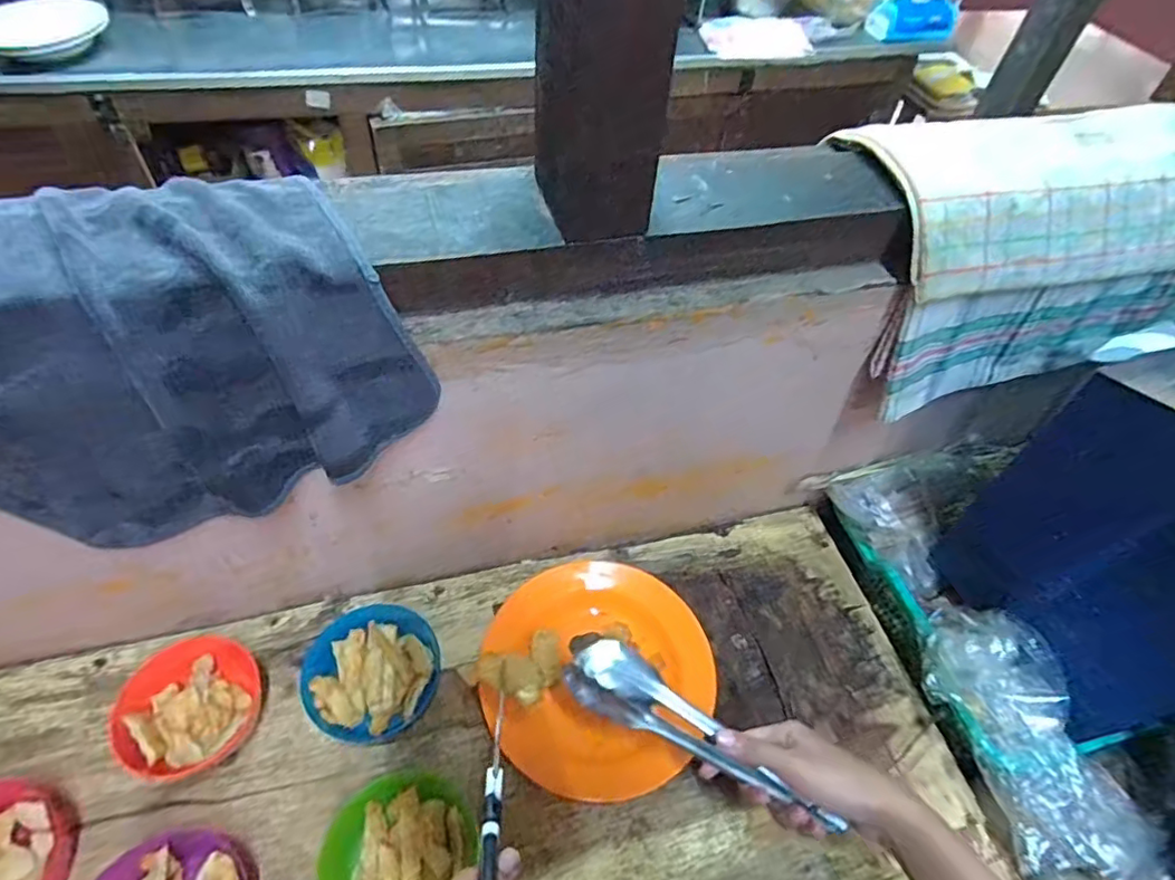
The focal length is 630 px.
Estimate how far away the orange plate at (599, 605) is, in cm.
59.0
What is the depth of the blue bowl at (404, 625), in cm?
57.1
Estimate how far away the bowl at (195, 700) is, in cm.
53.2
